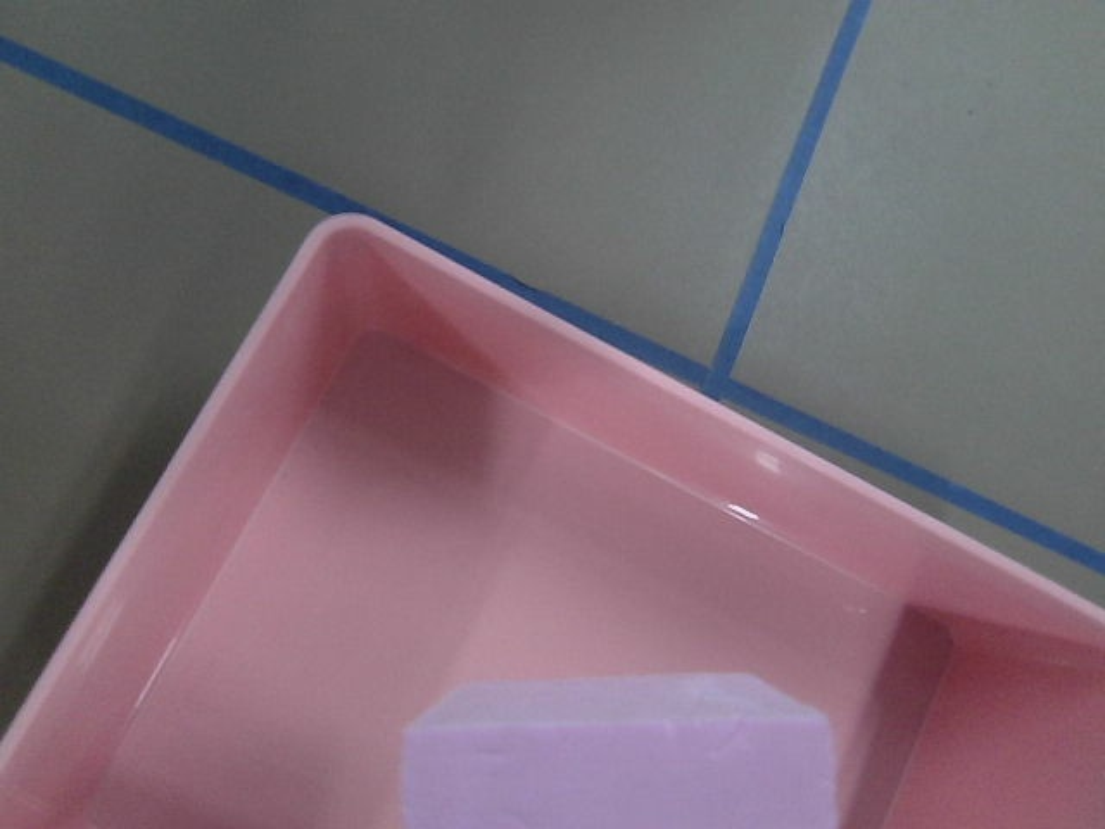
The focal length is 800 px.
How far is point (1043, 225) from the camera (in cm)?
40.4
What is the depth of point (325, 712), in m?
0.32
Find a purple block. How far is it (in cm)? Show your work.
Location: (677, 750)
Edge pixels: (404, 751), (833, 751)
Size in the image = 833 - 404 = 429 px
True size ≈ 5.8 cm
Distance from the camera = focal length · true size / size in the image = 800 · 5.8 / 429 = 10.8 cm
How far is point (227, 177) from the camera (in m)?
0.34
